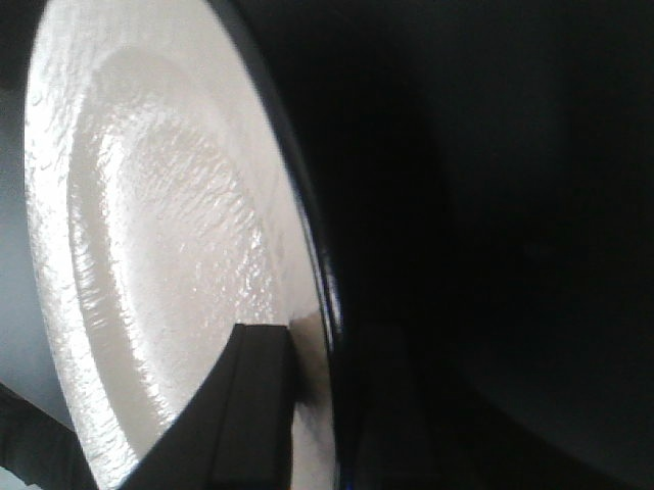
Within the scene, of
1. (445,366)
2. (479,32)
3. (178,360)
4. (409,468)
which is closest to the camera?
(409,468)

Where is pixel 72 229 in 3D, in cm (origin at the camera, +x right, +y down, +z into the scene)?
(-11.2, 0.0, 22.6)

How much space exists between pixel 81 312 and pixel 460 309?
180 millimetres

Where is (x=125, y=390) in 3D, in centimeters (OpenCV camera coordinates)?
(-8.8, 7.1, 22.3)

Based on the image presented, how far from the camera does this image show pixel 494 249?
0.130m

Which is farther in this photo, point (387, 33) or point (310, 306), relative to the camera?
point (387, 33)

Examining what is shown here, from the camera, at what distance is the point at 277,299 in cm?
14.0

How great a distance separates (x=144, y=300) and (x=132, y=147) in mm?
64

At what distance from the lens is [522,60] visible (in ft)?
0.368

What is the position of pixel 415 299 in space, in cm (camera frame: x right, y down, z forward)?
(2.2, 1.8, 12.7)

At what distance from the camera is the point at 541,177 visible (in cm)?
12.9

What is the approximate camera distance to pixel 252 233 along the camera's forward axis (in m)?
0.143

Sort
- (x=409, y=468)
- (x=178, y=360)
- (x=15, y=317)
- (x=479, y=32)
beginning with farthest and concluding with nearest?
(x=15, y=317) → (x=178, y=360) → (x=479, y=32) → (x=409, y=468)

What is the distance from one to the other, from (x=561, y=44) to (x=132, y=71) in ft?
0.398

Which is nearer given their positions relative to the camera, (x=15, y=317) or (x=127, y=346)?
(x=127, y=346)

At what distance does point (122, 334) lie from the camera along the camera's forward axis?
0.734 ft

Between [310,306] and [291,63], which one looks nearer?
[310,306]

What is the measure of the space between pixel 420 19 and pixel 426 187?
0.127 feet

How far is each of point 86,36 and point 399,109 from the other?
10.3cm

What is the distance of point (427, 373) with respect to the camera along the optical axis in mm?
85

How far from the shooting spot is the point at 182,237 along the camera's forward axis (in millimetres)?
177

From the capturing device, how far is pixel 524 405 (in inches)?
5.63
